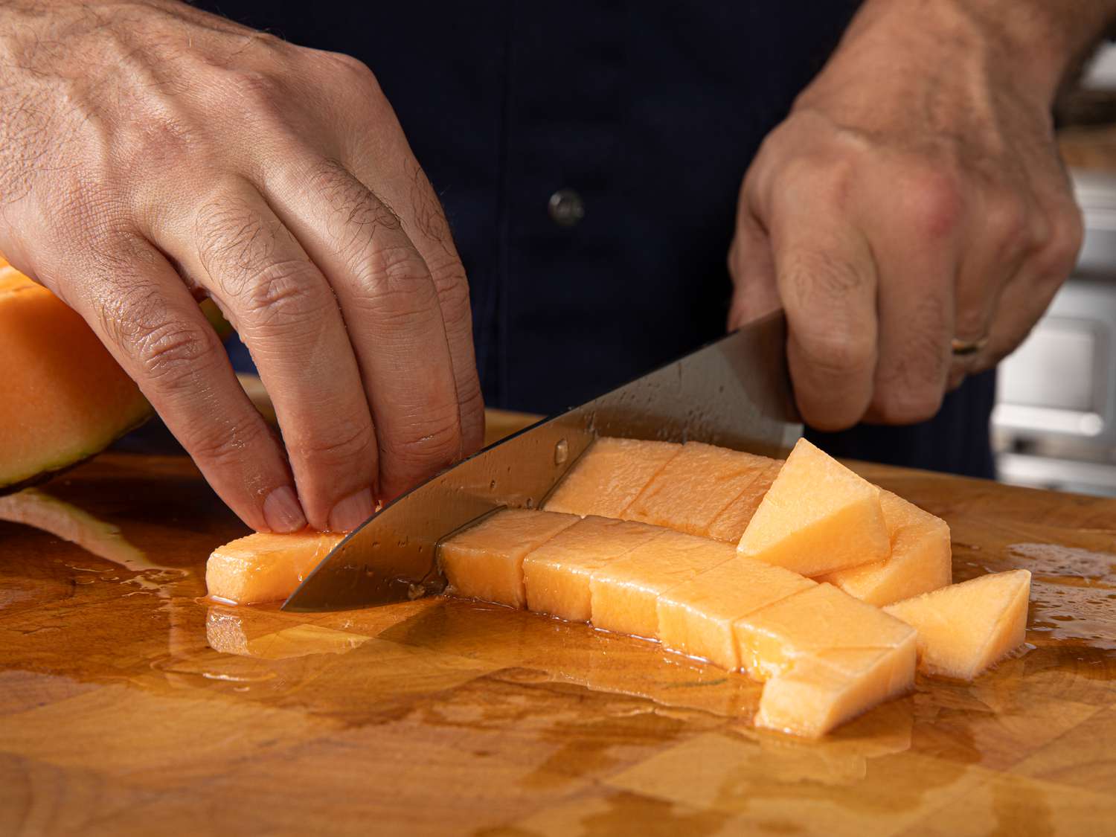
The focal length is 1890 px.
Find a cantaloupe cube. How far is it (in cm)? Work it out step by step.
Pixel: (814, 631)
Endpoints: (738, 640), (910, 626)
Size in pixels = sqrt((910 - 738)^2 + (640 - 626)^2) = 173 px
Physical size ≈ 3.7 cm
Distance from the camera = focal length * physical size / size in pixels = 1890 * 3.7 / 173 = 40.4 cm
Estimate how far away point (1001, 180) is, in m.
0.593
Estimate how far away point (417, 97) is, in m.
0.634
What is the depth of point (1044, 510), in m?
0.533
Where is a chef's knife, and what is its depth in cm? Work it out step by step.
Pixel: (551, 446)
Endpoints: (283, 607), (783, 357)
Size in pixels = sqrt((783 - 283)^2 + (607 - 357)^2) = 559 px
Physical size ≈ 14.3 cm
Distance from the camera = focal length * physical size / size in pixels = 1890 * 14.3 / 559 = 48.3 cm
